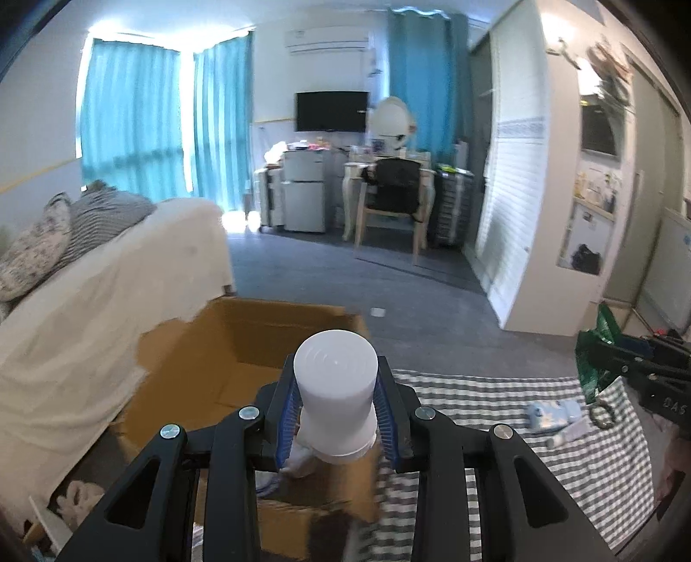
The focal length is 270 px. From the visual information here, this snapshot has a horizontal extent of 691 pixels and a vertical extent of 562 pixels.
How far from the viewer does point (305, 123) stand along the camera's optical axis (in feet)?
7.65

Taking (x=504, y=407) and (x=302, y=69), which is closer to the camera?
(x=504, y=407)

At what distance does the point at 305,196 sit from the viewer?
237.4 cm

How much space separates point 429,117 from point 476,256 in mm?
1405

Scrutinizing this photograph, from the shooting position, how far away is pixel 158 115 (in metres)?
2.01

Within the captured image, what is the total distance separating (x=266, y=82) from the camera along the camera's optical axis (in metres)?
2.22

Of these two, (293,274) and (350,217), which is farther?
(350,217)

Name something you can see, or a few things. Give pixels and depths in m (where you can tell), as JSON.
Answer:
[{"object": "white cover", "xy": [108, 294], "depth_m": 0.650}, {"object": "white tube", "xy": [571, 435]}, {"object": "blue-white tissue pack", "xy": [553, 413]}, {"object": "white plastic bottle", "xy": [335, 389], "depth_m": 0.088}, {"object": "open cardboard box", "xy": [207, 346], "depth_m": 0.374}, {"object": "bead bracelet", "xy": [603, 415]}]

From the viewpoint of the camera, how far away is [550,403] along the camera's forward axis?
1.004ft

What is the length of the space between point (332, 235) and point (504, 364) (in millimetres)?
1884

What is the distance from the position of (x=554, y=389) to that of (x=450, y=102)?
8.564 ft

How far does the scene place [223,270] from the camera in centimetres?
140.8

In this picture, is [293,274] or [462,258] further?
[462,258]

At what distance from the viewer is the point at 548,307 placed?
3.904ft

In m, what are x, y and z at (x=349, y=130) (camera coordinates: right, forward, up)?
(0.053, 2.307, 1.474)

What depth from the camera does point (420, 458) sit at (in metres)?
0.06

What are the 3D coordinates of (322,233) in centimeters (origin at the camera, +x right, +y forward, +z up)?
(-21.7, 254.3, 45.5)

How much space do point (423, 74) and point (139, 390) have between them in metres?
2.90
